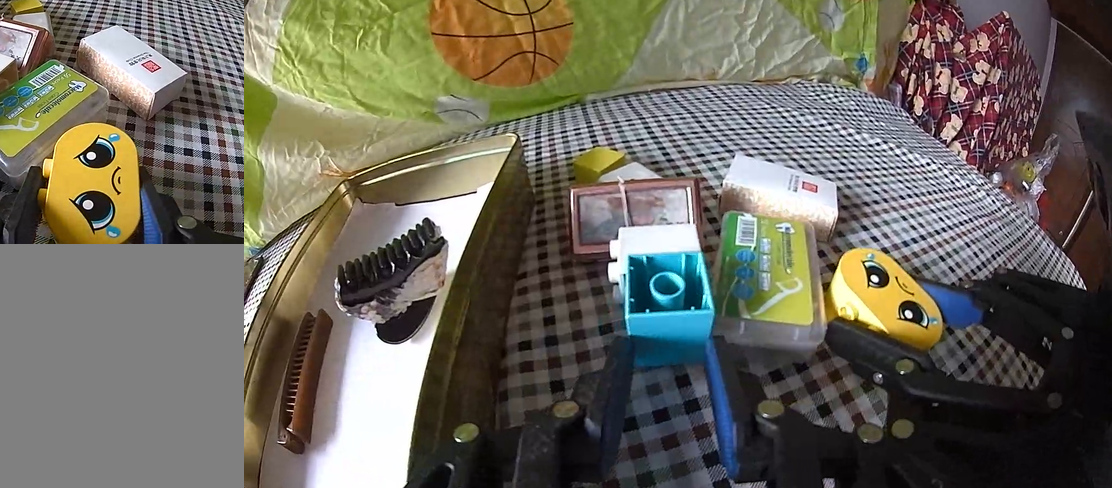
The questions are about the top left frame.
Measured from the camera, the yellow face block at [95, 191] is 10.0 cm away.
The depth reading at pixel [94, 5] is 28.4 cm.
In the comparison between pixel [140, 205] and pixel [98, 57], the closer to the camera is pixel [140, 205].
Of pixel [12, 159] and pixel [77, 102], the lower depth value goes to pixel [12, 159].
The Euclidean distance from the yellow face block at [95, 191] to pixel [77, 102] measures 6.0 cm.
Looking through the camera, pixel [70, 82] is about 15.1 cm away.
